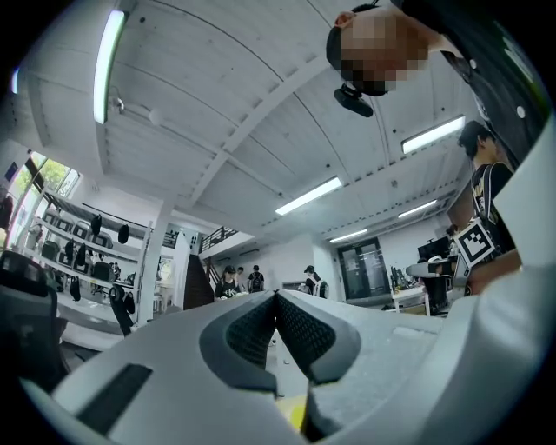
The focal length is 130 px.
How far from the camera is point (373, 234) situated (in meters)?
4.775

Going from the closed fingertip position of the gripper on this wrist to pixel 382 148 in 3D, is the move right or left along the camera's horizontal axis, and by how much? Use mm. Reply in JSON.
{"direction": "right", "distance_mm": 1666}

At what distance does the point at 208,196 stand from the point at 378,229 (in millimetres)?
5899

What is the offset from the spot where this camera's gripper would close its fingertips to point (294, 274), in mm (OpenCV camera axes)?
(516, 1573, 3926)

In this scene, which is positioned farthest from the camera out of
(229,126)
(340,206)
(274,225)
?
(274,225)

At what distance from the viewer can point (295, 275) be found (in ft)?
13.099

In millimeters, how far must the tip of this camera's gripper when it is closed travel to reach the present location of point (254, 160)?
2050

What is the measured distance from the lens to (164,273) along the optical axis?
391.0cm

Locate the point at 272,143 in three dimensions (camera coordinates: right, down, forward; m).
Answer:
(-0.073, -1.087, 1.632)

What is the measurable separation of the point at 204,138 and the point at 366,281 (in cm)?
671.4

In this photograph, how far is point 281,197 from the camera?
2.726m

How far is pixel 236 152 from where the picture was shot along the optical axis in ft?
5.591

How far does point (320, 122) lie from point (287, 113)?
0.429 metres

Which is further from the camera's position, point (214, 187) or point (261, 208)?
point (261, 208)

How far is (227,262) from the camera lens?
6347mm

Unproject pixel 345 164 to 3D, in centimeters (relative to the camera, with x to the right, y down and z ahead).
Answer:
(113.3, -98.7, 195.9)

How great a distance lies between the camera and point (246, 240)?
4299 mm

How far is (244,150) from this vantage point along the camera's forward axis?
1.697m

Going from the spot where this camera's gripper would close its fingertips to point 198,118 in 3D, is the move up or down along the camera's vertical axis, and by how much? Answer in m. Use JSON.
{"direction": "up", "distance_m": 1.320}

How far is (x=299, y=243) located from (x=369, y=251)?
334.6cm

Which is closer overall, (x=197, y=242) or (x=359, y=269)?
(x=359, y=269)

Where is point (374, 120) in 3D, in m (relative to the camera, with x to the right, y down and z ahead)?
(1.290, -1.373, 1.241)

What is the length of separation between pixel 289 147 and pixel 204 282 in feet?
20.531

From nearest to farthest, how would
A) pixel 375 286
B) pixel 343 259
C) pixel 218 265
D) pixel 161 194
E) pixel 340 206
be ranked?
pixel 161 194
pixel 340 206
pixel 375 286
pixel 343 259
pixel 218 265

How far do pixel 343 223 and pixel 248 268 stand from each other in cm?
404.1

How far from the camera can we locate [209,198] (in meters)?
2.589
